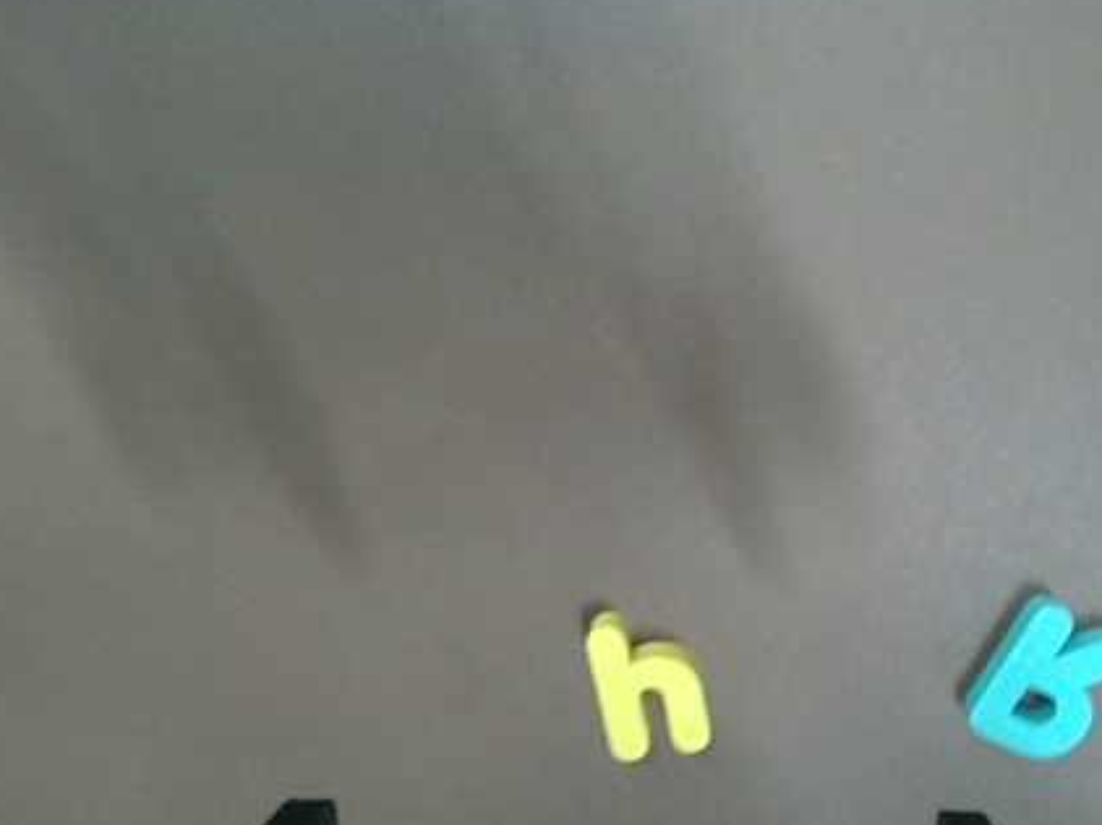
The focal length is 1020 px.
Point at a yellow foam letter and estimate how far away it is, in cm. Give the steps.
Position in the image: (628, 672)
Opposite edges: (596, 694), (695, 672)
Size in the image = sqrt((695 - 596)^2 + (694 - 672)^2) = 101 px
True size: about 2.3 cm
Distance from the camera = focal length * true size / size in the image = 1020 * 2.3 / 101 = 23.2 cm
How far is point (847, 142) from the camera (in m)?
0.205
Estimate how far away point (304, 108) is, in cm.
20.8
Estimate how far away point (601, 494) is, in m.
0.225
